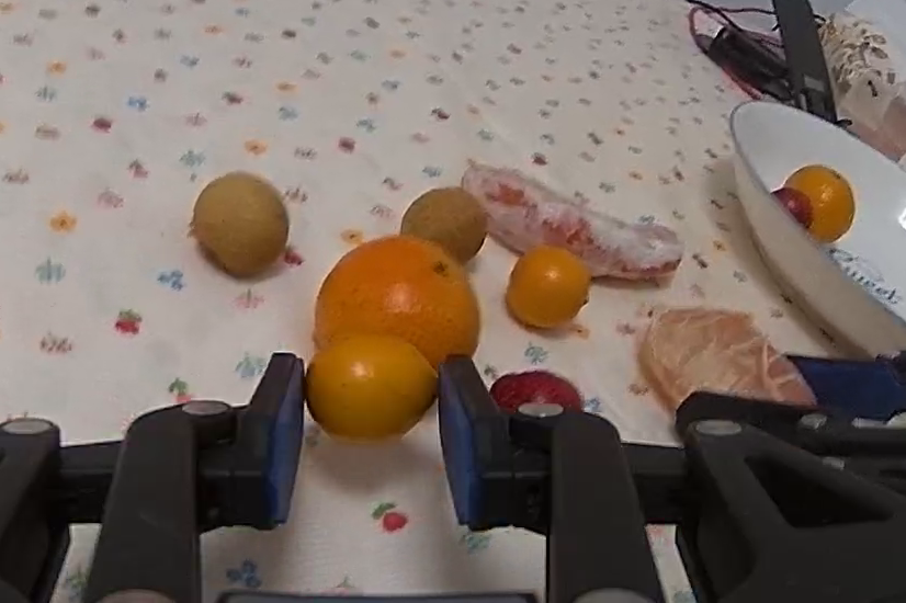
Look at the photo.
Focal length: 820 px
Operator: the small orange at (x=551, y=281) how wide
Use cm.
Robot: 2.5 cm wide.
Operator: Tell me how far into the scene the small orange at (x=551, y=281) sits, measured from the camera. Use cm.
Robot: Close to 24.2 cm.
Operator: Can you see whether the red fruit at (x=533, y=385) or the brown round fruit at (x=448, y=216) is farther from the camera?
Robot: The farther one is the brown round fruit.
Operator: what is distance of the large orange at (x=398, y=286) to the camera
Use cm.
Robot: It's about 19.1 cm away.
